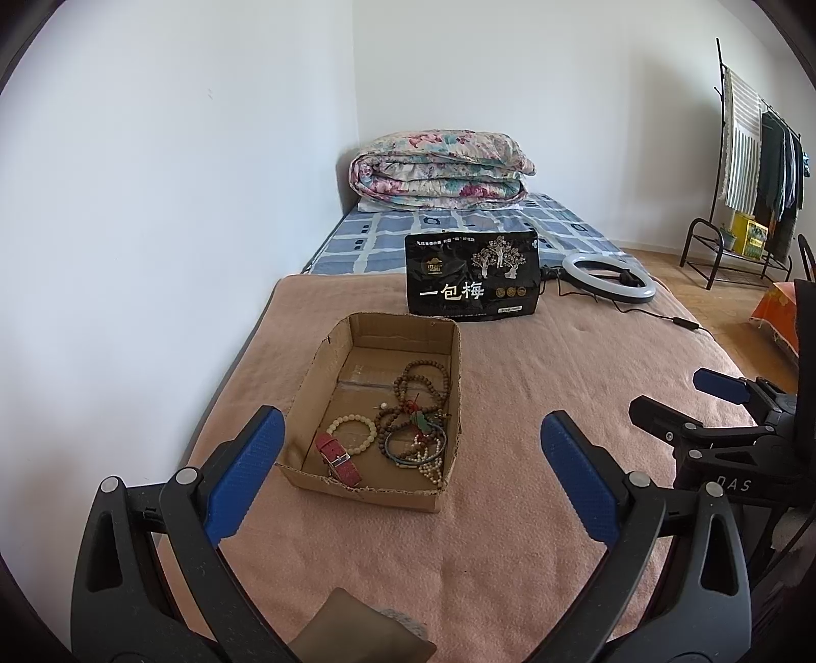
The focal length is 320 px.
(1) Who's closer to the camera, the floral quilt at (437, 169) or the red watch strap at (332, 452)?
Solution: red watch strap
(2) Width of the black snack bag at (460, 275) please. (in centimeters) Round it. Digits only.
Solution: 15
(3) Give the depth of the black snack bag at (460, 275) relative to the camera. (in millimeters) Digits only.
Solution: 520
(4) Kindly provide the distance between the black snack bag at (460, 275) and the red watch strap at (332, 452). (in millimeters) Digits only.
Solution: 356
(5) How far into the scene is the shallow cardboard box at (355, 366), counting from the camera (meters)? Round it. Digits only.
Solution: 0.44
